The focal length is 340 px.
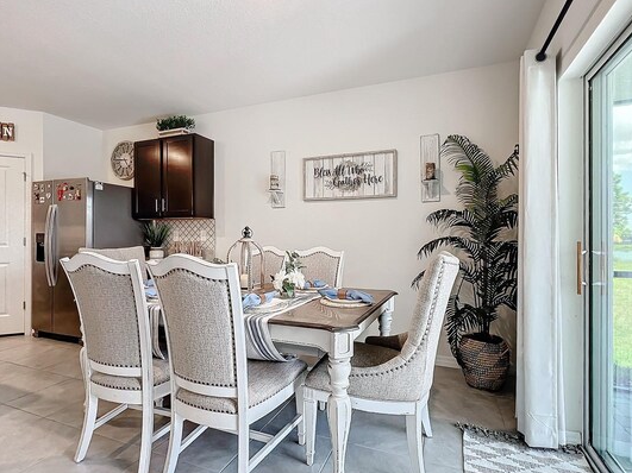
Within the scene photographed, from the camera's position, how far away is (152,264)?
152 centimetres

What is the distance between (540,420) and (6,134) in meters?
5.81

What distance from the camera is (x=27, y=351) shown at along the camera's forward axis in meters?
3.59

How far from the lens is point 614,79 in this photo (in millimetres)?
1655

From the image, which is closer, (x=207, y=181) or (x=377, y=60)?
(x=377, y=60)

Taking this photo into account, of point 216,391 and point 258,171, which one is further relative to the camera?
point 258,171

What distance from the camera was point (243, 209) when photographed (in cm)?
402

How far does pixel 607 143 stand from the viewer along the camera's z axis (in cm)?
172

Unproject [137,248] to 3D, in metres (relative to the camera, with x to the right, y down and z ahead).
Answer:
(-1.45, 0.10, 2.80)

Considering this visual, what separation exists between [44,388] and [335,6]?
349 centimetres

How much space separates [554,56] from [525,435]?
212cm

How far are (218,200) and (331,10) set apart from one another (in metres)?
2.53

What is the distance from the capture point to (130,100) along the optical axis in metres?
3.81

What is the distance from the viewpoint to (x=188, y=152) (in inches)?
154

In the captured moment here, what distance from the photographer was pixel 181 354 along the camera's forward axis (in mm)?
1493

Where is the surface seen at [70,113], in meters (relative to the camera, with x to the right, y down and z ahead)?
(-3.02, -1.52, 4.26)

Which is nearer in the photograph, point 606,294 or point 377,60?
point 606,294

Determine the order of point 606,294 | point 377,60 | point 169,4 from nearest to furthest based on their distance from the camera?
point 606,294, point 169,4, point 377,60

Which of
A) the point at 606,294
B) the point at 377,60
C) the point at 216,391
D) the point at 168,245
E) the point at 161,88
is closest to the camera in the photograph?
the point at 216,391

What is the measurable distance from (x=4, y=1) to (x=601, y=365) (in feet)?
13.6

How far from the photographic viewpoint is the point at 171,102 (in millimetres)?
3875

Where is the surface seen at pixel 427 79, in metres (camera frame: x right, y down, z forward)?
(1.05, -1.48, 3.20)

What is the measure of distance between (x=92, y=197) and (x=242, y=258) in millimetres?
2648
